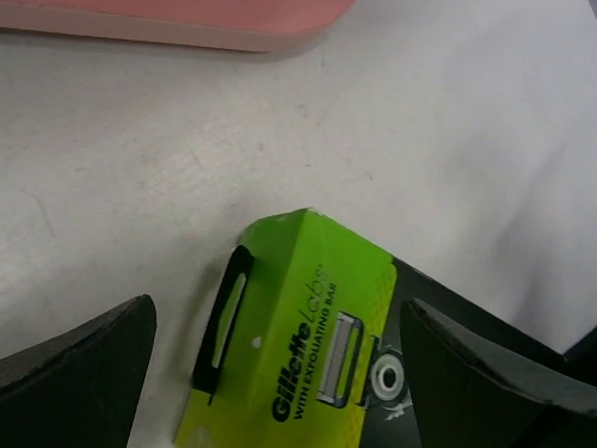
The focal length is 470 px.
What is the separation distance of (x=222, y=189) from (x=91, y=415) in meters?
0.132

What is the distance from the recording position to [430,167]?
30.5 centimetres

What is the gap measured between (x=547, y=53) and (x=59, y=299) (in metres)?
0.442

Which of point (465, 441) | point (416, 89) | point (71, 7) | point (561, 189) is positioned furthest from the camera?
point (561, 189)

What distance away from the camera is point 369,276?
0.612 feet

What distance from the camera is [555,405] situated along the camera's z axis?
6.5 centimetres

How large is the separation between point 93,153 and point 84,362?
0.114 metres

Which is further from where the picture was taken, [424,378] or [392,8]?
[392,8]

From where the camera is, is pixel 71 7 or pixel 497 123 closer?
pixel 71 7

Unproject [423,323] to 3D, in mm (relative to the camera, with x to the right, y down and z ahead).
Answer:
(33, 26, 123)

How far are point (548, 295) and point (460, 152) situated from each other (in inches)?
5.26

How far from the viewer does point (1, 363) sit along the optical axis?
0.291 ft

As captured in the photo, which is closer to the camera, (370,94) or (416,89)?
(370,94)

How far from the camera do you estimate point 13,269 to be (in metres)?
0.165

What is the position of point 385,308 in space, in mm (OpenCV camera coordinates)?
(35, 34, 188)

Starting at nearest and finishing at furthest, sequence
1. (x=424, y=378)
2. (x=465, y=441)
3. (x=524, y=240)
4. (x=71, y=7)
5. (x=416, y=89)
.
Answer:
(x=465, y=441) < (x=424, y=378) < (x=71, y=7) < (x=416, y=89) < (x=524, y=240)

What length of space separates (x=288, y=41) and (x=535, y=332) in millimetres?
264

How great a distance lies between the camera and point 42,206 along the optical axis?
0.572 ft

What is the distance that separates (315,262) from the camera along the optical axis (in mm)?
174

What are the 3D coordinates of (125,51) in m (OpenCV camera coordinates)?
(-0.075, -0.074, 0.206)

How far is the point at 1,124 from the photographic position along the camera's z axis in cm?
17.3

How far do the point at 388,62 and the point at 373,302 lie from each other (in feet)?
0.586

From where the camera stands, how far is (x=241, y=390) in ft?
0.509
